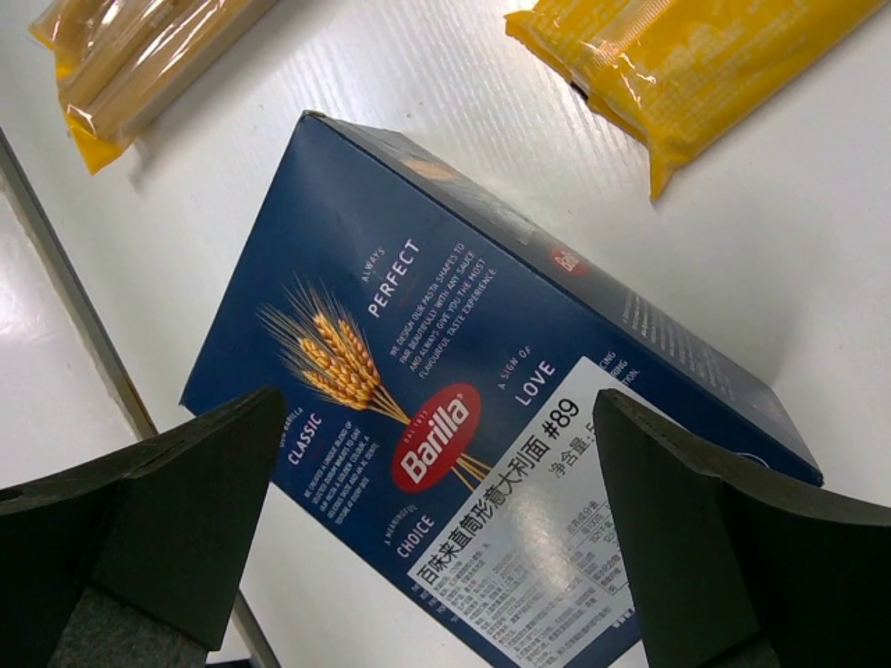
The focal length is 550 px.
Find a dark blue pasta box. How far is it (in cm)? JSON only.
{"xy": [440, 344], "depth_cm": 17.7}
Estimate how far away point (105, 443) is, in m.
0.352
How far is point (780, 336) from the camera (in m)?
0.215
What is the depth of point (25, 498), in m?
0.073
